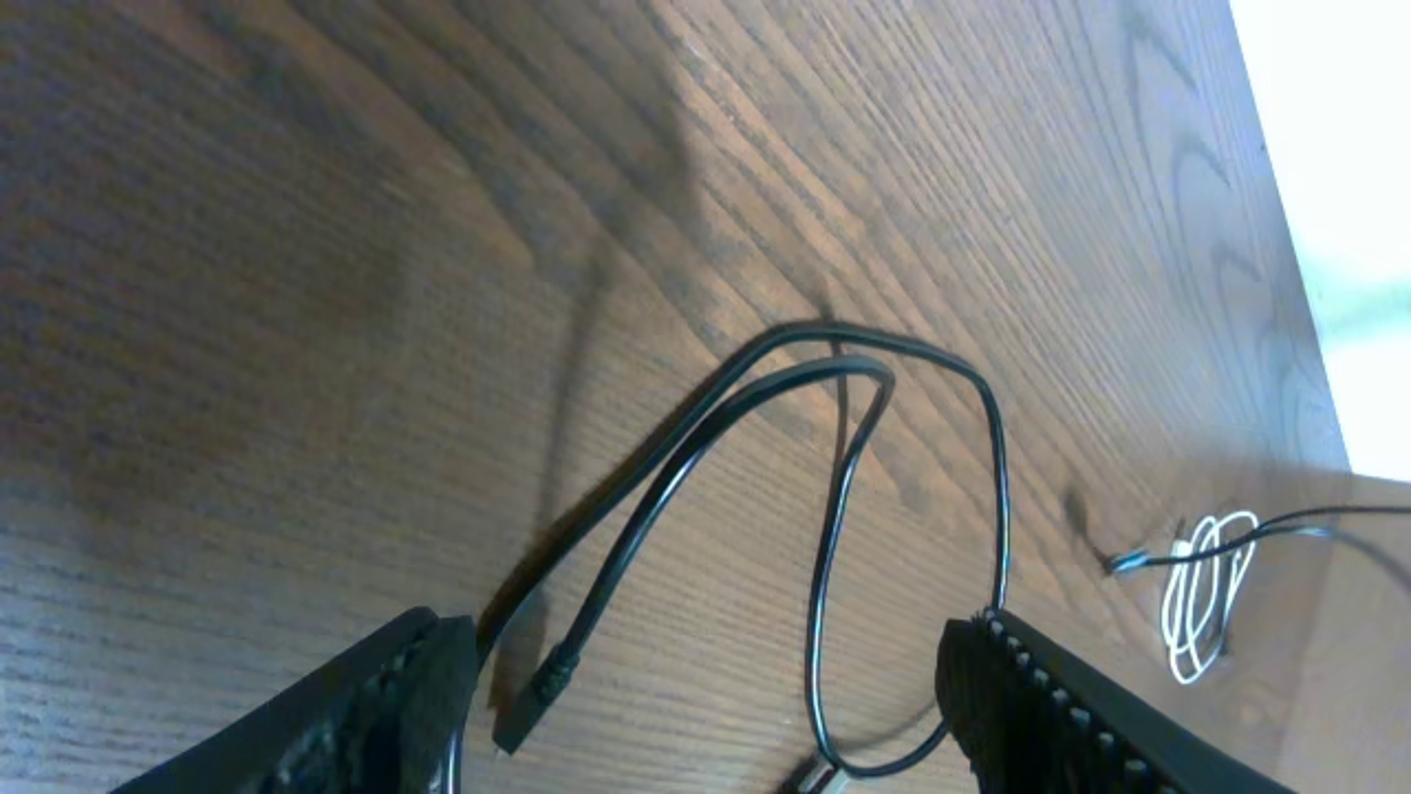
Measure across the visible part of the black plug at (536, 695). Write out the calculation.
True size ≈ 2.5 cm
Opposite edges: (499, 744), (569, 654)
Apparent size = √((569 - 499)² + (744 - 654)²) = 114 px
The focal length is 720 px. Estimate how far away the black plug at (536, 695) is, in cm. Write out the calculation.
Distance from the camera = focal length × true size / apparent size = 720 × 2.5 / 114 = 15.8 cm
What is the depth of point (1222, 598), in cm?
57.3
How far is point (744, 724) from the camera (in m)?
0.222
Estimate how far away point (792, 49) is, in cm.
19.6
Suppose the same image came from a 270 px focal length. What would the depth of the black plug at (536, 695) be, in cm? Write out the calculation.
Distance from the camera = focal length × true size / apparent size = 270 × 2.5 / 114 = 5.9 cm
